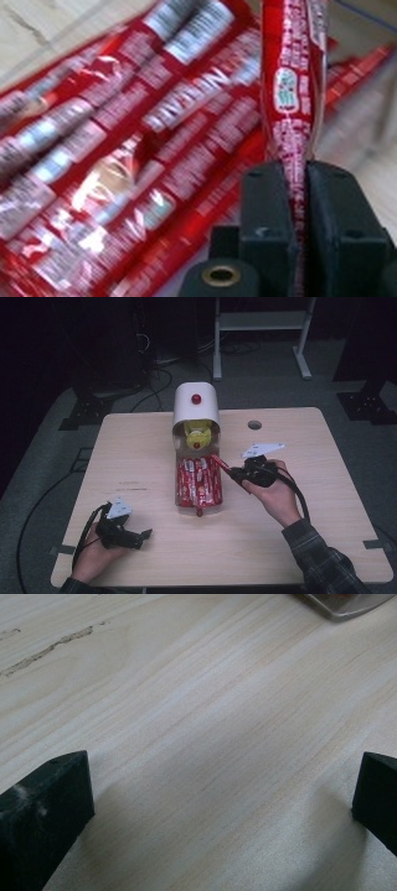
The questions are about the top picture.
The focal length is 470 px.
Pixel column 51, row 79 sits 205 millimetres from the camera.
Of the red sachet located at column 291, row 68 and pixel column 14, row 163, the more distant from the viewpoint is pixel column 14, row 163.
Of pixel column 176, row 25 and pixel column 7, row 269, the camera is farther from pixel column 176, row 25.
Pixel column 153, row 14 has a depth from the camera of 211 millimetres.
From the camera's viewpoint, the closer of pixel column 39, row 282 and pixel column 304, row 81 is pixel column 304, row 81.
